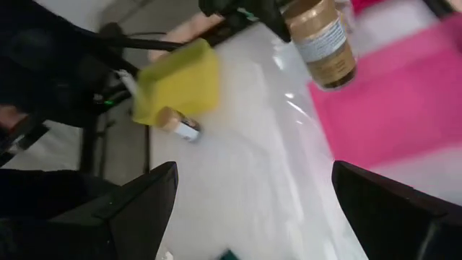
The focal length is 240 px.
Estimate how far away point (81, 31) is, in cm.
59.3
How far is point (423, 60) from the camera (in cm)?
40.9
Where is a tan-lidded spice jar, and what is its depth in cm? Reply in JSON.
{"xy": [313, 22], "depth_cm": 25.4}
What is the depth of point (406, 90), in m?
0.406
